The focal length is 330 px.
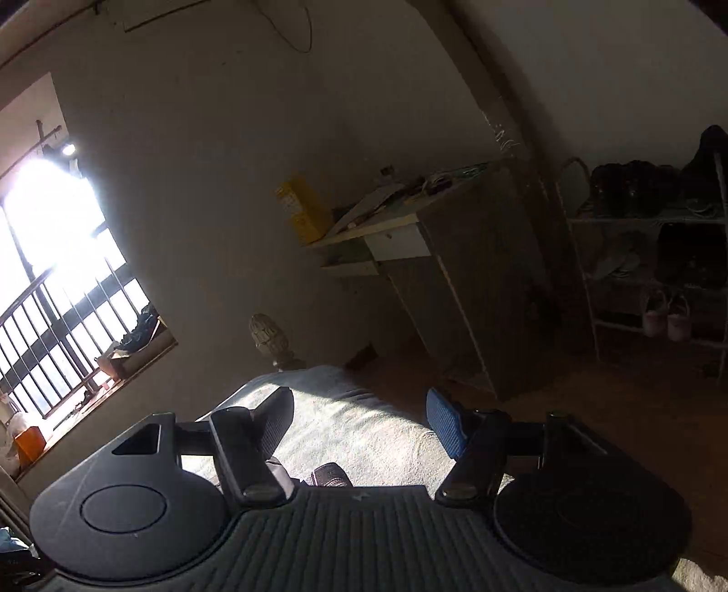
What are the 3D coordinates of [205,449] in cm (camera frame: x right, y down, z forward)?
(-4.1, 3.6, 7.7)

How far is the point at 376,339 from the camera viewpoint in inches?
66.19

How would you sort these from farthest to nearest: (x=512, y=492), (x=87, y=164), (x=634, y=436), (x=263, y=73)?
(x=263, y=73)
(x=87, y=164)
(x=634, y=436)
(x=512, y=492)

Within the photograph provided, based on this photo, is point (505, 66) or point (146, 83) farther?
point (146, 83)

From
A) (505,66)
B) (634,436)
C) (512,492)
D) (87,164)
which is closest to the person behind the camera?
(512,492)

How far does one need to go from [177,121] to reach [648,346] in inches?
82.24

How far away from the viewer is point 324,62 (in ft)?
4.218

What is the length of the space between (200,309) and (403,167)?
107.4cm

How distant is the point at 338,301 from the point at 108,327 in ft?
5.138

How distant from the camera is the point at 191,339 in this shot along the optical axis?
53.73 inches

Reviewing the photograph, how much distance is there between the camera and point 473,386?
1.148 metres

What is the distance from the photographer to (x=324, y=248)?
143.7 cm

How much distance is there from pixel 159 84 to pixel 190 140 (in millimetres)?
391

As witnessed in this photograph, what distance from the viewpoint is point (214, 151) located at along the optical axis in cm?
131.1

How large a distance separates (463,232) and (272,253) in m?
0.881

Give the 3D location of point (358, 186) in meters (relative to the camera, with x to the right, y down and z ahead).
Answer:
(-0.015, -0.588, 1.526)

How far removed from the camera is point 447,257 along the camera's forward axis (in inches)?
34.56

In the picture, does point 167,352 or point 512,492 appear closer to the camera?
point 512,492

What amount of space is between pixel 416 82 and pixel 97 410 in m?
1.962

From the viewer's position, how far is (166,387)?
4.376ft

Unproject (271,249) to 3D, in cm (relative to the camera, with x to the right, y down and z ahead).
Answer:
(-39.8, -27.6, 145.7)

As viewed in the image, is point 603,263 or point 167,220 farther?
point 167,220

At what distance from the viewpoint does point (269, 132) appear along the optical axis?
4.595 ft
